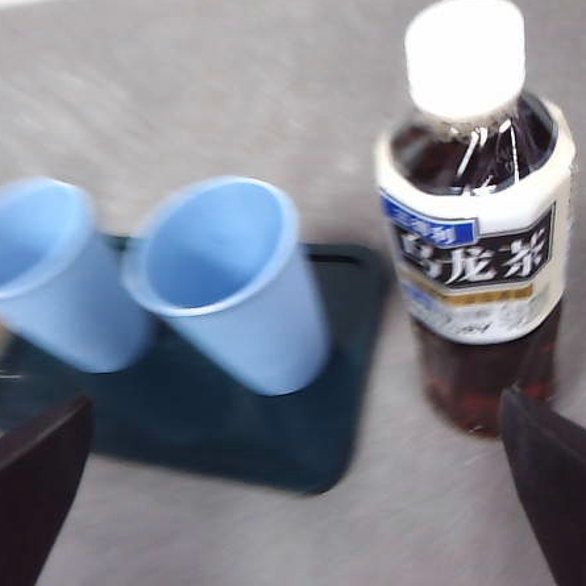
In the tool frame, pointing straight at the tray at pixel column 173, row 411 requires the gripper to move down.
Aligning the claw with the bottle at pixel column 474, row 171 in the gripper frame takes 2.0in to the right and 1.4in up.
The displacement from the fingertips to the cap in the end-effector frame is 1.7in to the right, 2.8in up and 2.5in forward.
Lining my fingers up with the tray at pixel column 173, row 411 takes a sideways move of 2.9in to the left.
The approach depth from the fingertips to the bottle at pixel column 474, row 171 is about 2.5in.
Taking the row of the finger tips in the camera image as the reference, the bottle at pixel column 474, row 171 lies above it.
